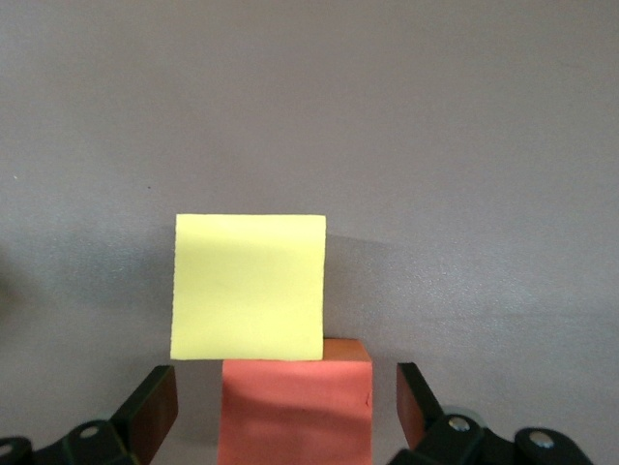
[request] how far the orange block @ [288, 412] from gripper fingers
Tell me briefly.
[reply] The orange block @ [288, 412] is located 19 millimetres from the end effector's fingertips.
